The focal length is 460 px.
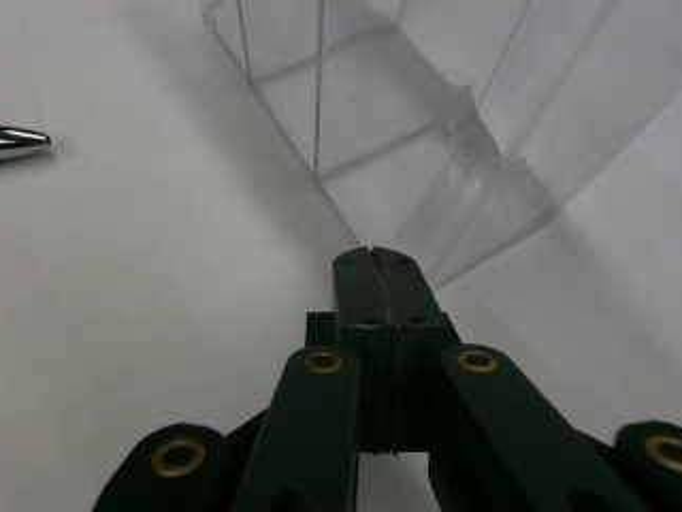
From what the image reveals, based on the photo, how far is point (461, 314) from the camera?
12.0cm

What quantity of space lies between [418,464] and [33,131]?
13.1 centimetres

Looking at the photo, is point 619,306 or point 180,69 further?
point 180,69

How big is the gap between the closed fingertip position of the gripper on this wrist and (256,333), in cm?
2.9

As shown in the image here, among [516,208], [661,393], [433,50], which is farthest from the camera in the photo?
[433,50]

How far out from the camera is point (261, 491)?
47 millimetres

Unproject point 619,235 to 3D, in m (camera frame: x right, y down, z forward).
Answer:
(0.080, -0.006, 0.135)

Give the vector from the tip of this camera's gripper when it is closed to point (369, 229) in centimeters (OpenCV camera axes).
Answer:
(0.2, -1.6, 1.6)

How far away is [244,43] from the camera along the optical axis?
0.16 meters

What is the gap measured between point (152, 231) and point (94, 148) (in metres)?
0.04

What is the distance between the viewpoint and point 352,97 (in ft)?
0.49

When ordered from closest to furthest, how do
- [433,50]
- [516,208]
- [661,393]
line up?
[661,393], [516,208], [433,50]

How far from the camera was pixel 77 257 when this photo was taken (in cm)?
11.8

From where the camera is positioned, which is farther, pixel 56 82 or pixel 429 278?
pixel 56 82

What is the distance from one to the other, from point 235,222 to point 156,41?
0.08m

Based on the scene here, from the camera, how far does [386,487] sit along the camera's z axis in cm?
9.9

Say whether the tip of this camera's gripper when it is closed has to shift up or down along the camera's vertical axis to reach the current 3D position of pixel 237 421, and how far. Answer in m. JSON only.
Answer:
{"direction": "down", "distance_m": 0.029}

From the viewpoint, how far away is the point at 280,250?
0.12m

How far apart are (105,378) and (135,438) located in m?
0.02

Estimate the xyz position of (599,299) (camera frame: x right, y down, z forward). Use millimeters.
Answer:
(69, 12, 125)

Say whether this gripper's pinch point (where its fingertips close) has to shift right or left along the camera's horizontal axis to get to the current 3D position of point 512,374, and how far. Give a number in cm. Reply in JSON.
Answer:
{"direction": "right", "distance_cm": 1.9}

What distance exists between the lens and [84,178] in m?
0.13

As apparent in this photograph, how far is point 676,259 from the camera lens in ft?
0.43

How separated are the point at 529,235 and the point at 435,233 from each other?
2.7 cm

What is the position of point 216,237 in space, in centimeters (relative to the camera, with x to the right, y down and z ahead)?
(-3.4, -0.5, 12.4)

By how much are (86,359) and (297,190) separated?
69 mm
